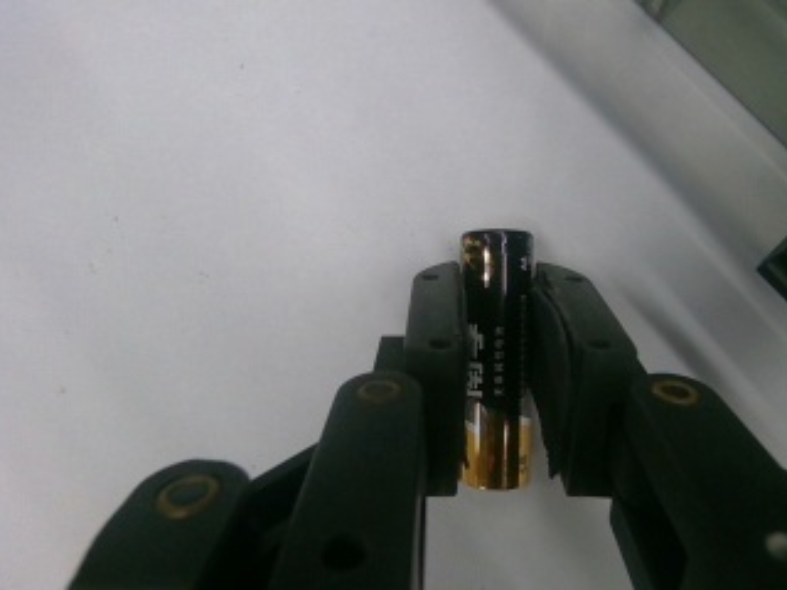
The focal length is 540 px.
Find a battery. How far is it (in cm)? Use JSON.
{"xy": [495, 256], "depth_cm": 9.1}
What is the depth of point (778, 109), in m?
0.095
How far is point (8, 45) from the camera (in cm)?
13.1
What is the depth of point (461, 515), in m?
0.114
